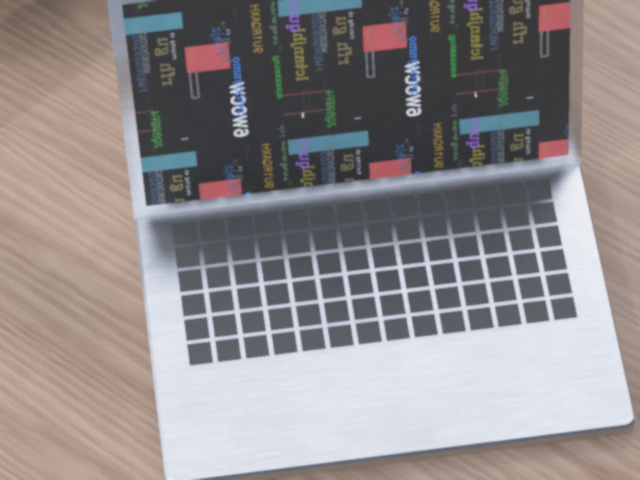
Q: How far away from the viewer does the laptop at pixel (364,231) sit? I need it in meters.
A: ~1.93 meters
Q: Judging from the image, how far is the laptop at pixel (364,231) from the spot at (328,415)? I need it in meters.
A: ~0.14 meters
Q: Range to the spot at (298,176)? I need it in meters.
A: ~1.93 meters
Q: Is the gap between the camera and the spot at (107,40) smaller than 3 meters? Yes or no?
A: yes
